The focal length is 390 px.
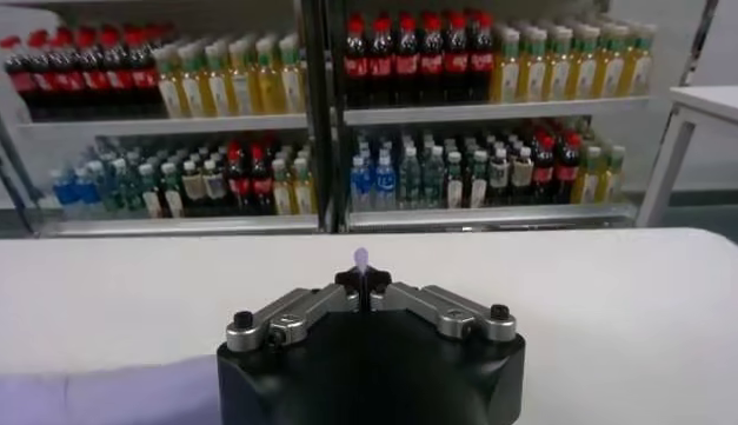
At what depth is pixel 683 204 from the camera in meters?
1.99

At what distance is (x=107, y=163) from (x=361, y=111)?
0.85 m

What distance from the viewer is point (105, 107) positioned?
3.883 ft

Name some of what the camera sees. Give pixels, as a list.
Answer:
- shirt (99, 397)

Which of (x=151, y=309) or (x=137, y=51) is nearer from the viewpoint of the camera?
(x=151, y=309)

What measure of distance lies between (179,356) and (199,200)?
1.11m

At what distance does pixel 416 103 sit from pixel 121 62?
855mm

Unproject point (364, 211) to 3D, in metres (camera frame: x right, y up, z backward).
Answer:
(-0.015, 0.003, -1.283)

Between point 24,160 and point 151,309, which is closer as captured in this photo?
point 151,309

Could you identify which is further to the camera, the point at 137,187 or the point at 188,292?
the point at 137,187

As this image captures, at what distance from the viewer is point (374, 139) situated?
1.38 m

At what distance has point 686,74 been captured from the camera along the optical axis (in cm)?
100.7

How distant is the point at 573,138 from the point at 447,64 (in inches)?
18.43

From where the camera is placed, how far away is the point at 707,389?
238 mm

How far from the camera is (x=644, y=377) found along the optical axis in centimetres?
24.8

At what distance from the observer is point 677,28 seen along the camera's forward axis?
1010 millimetres

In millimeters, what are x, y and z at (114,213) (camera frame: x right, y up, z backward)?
(-854, -4, -1310)

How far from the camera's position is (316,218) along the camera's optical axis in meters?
1.26
